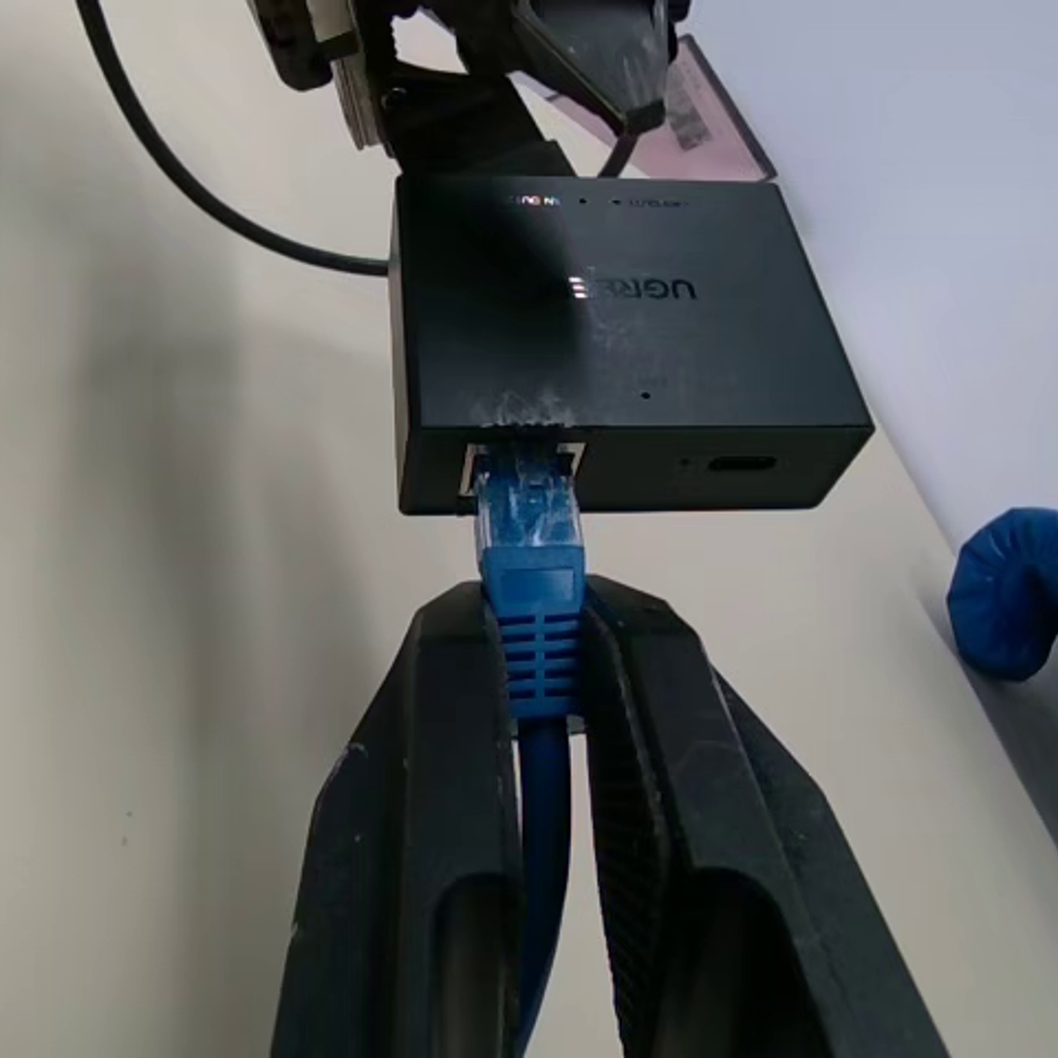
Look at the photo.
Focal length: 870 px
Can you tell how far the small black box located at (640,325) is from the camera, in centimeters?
about 11.5cm
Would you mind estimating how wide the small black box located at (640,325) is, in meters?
about 0.060m
